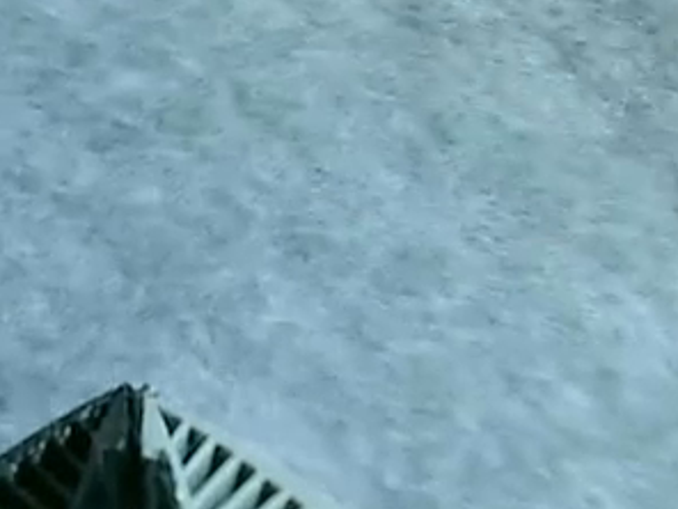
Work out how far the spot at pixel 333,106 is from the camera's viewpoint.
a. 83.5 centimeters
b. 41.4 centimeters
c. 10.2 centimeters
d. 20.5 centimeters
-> d
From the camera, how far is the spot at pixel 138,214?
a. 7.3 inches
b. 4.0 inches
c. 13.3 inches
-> a
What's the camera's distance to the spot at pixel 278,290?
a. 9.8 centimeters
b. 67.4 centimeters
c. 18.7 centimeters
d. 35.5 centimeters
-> c
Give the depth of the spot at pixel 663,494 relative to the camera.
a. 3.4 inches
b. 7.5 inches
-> b
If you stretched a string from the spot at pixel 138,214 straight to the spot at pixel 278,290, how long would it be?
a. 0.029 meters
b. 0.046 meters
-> a
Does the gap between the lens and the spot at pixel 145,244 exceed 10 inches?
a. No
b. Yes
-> a
